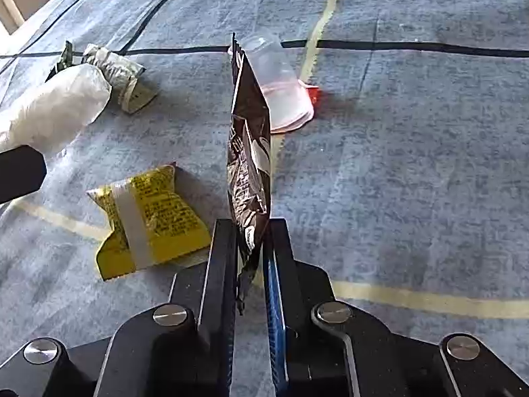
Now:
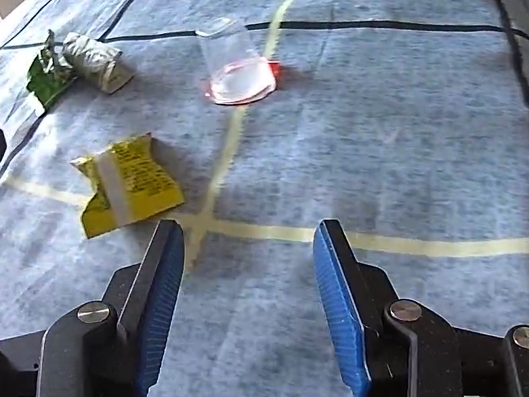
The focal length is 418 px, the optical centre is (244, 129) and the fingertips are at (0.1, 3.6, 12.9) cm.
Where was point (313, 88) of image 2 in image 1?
[357, 119]
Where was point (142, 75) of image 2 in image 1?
[167, 94]
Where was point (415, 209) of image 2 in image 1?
[467, 263]
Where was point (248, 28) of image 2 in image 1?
[283, 46]
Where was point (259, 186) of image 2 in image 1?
[296, 232]
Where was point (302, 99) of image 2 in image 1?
[344, 131]
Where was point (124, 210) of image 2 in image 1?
[144, 251]
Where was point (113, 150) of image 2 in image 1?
[133, 183]
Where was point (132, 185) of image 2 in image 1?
[154, 224]
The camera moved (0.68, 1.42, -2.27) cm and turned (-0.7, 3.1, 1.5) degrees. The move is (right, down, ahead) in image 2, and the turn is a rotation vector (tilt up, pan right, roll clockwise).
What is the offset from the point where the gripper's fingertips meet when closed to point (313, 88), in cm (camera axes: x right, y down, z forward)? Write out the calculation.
In image 1: (357, 119)
Lens distortion: small
Corrected for the turn = (357, 119) rotated by (0.7, -3.1, -1.5) degrees = (333, 111)
Shift in y = 111 − 88 = 23 px
Pixels from centre = 111 − 129 = -18 px
Depth = (focal length × move down − pixels from centre × move ahead) ÷ shift = (418 × 1.42 − (-18) × (-2.27)) ÷ 23 = (593.56 − 40.86) ÷ 23 = 552.7 ÷ 23 = 24.0 cm
Right of the camera = (x − centre x) × depth ÷ focal length = (313 − 244) × 24.0 ÷ 418 = 4.0 cm
Down from the camera = (y − centre y) × depth ÷ focal length = (88 − 129) × 24.0 ÷ 418 = -2.4 cm
From the fingertips = (right, down, depth) − fingertips = (4.0, -2.4, 24.0) − (0.1, 3.6, 12.9) = (3.9, -6.0, 11.1) cm
Would closing now pinch that exact spot? no
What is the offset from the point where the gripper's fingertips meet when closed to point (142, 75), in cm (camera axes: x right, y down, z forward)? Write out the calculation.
In image 1: (167, 94)
Lens distortion: too large to triangulate
Estimated depth ≈ 29.4 cm
Right of the camera ≈ -7.4 cm
Down from the camera ≈ -3.9 cm
From the fingertips = (right, down, depth) − fingertips = (-7.4, -3.9, 29.4) − (0.1, 3.6, 12.9) = (-7.5, -7.5, 16.5) cm
Would closing now pinch that exact spot? no
